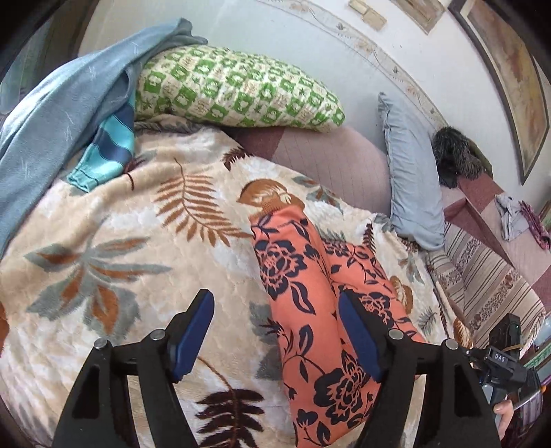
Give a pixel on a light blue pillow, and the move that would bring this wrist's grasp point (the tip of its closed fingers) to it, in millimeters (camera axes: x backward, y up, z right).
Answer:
(410, 172), offset (-446, 248, 452)

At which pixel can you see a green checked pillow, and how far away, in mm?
(234, 86), 350 mm

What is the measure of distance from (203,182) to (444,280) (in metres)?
0.89

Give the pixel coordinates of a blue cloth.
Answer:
[52,114]

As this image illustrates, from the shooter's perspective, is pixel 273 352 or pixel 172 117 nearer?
pixel 273 352

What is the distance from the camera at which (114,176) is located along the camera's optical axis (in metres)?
0.23

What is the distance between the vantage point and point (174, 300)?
0.19m

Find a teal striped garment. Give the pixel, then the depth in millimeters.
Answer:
(107,148), 240 millimeters

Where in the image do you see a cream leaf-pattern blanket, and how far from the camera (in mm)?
(138,214), 229 mm

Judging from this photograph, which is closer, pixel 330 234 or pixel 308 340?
pixel 308 340

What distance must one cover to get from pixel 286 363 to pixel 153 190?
279 millimetres

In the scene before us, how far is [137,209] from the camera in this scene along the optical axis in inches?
9.16

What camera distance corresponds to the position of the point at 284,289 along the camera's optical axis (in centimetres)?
19.2

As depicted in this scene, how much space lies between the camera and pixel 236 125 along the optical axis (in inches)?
16.73

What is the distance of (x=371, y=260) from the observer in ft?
1.06

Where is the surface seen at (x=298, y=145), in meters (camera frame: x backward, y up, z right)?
(-0.528, 0.244, 0.062)

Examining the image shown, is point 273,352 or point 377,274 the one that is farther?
point 377,274

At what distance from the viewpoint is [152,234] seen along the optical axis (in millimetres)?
223

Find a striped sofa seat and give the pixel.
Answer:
[482,276]

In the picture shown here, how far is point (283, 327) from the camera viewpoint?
170mm

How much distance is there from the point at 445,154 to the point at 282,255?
102.4 centimetres

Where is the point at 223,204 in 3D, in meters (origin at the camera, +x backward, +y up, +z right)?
(-0.333, 0.052, -0.083)

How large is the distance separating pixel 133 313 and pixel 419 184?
0.78m
